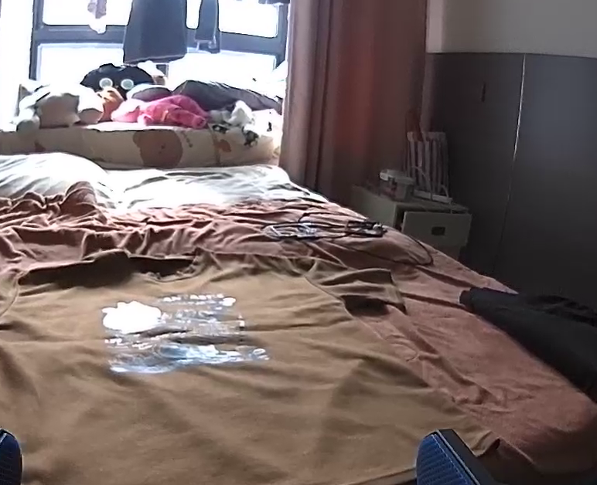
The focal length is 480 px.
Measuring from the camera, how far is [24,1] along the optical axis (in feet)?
6.223

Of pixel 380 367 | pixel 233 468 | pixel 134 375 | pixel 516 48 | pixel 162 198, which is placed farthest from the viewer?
pixel 516 48

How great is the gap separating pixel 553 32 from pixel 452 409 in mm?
1782

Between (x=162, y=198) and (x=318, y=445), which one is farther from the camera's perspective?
(x=162, y=198)

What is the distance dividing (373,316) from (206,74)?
1.926 metres

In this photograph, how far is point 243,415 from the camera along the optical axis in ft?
1.483

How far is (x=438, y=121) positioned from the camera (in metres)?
2.297

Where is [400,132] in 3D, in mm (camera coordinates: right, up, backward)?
(515, 544, -2268)

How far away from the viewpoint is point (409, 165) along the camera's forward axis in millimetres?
2202

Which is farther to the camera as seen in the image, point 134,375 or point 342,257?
point 342,257

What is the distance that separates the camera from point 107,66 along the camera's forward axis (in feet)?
7.449

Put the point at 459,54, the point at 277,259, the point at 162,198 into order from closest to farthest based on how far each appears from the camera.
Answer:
the point at 277,259, the point at 162,198, the point at 459,54

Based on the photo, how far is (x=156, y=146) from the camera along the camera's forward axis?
1.914 m

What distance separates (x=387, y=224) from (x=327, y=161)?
401 mm

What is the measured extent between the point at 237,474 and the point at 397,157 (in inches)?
82.26

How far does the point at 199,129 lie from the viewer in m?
1.995

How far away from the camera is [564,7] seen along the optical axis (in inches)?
60.65

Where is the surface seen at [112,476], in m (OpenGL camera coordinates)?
(-0.148, -0.193, -0.332)

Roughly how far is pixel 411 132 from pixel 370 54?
41.0cm

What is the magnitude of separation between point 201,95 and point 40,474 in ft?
6.638

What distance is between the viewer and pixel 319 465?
0.387m

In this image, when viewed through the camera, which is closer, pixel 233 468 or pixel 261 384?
pixel 233 468

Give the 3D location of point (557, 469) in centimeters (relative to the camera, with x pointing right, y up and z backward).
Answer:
(28.3, -22.2, -40.1)
